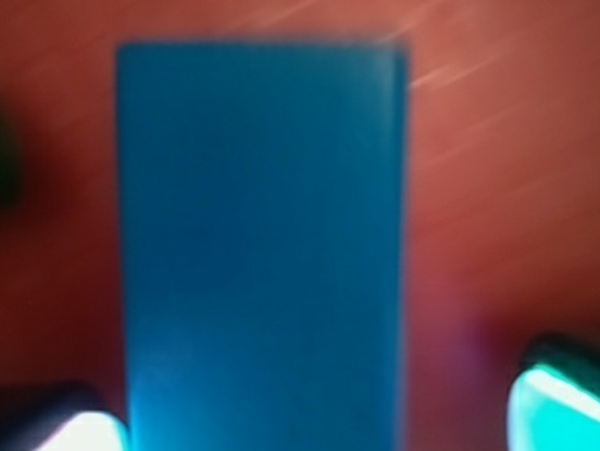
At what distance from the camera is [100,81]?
91mm

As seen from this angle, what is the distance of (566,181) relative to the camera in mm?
89

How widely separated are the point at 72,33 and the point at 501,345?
0.313ft

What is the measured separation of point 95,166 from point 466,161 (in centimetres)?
6.6

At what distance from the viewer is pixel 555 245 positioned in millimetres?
90

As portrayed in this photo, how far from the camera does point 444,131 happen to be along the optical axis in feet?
0.291

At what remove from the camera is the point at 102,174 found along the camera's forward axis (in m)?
0.093

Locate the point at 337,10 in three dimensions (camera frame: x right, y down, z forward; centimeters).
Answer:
(0.6, -3.7, 8.8)

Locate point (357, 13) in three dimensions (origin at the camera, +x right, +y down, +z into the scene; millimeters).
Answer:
(10, -36, 88)

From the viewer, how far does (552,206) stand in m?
0.090

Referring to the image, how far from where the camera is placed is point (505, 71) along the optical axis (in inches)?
3.44

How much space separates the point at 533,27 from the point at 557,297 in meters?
0.048

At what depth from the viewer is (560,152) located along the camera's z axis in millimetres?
89

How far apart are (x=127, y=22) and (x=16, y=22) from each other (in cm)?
2.1
